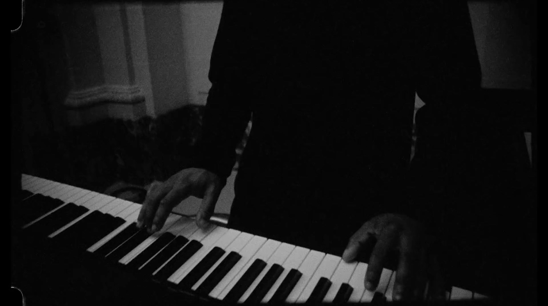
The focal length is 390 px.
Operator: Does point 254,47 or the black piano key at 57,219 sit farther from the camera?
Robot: point 254,47
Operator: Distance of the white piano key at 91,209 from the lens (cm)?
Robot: 68.1 centimetres
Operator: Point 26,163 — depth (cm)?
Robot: 71.2 centimetres
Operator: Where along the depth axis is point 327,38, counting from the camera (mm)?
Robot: 710 millimetres
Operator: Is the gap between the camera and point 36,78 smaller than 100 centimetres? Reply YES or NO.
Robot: YES
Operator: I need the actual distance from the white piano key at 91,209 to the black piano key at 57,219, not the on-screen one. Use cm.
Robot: 5.4 centimetres
